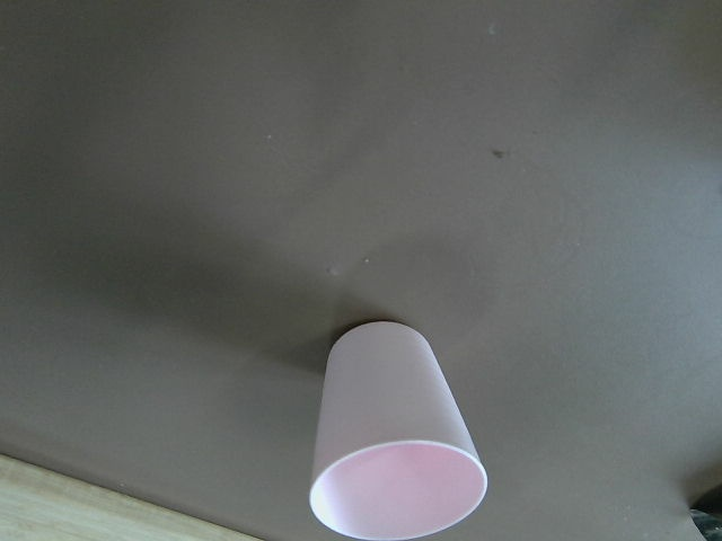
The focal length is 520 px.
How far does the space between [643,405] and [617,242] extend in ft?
0.454

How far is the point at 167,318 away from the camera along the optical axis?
26.7cm

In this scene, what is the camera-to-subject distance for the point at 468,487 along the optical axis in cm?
23.7

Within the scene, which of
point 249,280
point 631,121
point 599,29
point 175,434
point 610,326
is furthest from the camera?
point 175,434

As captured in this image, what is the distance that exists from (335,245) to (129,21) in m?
0.120

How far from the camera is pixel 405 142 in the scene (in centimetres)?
21.7

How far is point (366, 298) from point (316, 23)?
131 millimetres

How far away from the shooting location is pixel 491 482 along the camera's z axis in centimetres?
37.6

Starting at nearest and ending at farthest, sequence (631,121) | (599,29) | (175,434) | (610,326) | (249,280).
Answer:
1. (599,29)
2. (631,121)
3. (249,280)
4. (610,326)
5. (175,434)

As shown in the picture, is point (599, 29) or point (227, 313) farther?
point (227, 313)

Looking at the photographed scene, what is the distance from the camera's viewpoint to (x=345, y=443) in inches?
8.30

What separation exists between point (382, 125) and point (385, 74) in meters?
0.020

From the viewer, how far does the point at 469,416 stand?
32.8 cm

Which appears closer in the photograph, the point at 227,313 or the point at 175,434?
the point at 227,313

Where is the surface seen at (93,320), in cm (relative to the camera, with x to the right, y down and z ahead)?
(-13.7, 2.6, 26.5)

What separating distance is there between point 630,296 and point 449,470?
132 mm

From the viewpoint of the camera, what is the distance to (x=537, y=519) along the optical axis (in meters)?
0.412

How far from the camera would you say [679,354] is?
0.306 metres

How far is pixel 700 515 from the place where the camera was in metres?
0.409

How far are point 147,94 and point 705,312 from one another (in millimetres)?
299

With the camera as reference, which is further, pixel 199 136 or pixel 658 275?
pixel 658 275

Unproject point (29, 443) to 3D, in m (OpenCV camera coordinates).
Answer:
(-0.205, 0.108, 0.320)

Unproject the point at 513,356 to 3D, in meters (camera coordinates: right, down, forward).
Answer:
(0.087, 0.050, 0.298)
